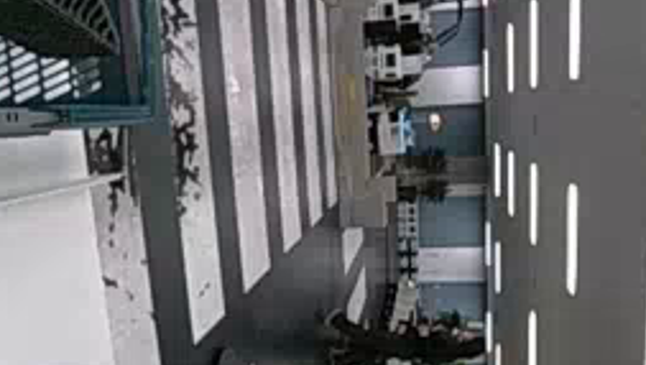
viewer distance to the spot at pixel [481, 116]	13.02 m.
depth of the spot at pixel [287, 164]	4.35 m.
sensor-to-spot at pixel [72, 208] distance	0.59 m.
